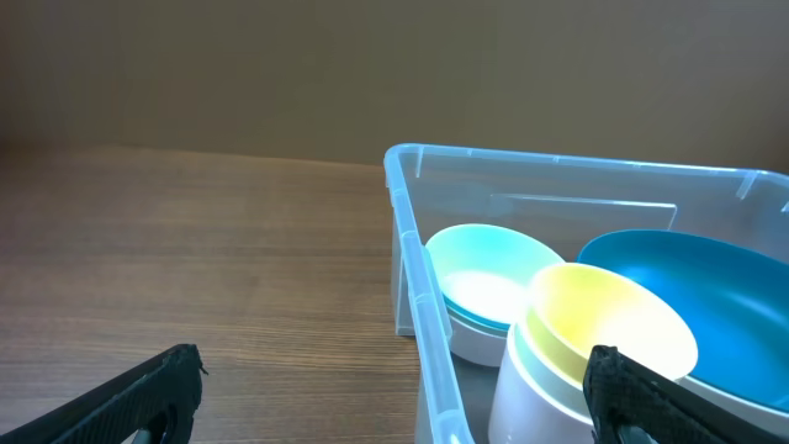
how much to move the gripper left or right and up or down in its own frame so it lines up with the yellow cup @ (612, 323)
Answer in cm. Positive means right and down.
[11.2, 6.4]
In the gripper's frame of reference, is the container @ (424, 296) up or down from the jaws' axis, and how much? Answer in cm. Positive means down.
3.8
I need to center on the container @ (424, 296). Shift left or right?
right
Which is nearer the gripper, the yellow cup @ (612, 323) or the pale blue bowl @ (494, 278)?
yellow cup
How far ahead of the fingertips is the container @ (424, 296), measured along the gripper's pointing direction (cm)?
7.9
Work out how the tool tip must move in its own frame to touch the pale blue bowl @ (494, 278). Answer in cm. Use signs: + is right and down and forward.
[9.0, 13.3, 23.4]
